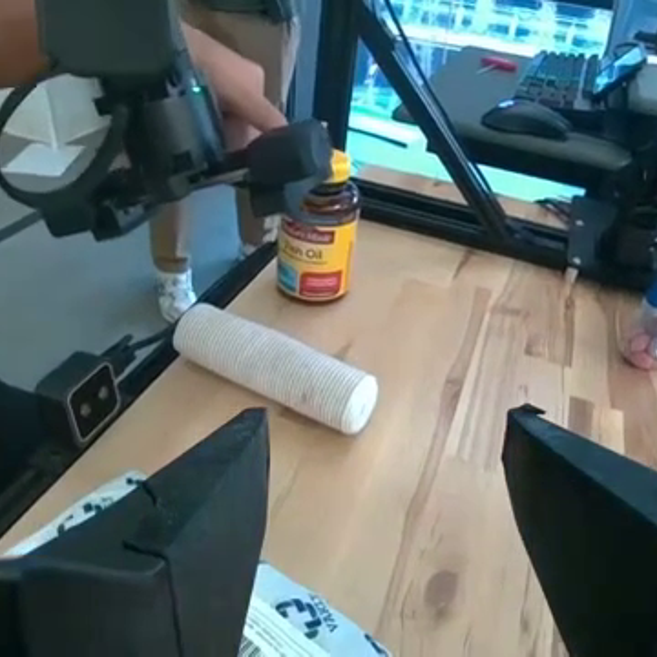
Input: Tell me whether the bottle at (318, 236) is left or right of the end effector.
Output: Left.
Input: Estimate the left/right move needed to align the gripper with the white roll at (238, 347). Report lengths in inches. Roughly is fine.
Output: Left by 3 inches.
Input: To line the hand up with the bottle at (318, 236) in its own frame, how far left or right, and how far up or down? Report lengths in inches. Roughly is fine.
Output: Left by 1 inch; down by 2 inches.
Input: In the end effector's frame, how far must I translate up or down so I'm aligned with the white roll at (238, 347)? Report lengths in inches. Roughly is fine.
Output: Down by 5 inches.
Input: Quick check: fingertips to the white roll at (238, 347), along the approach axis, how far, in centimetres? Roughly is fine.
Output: Around 32 centimetres.
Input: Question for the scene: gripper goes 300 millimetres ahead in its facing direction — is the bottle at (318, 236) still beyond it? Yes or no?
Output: Yes.
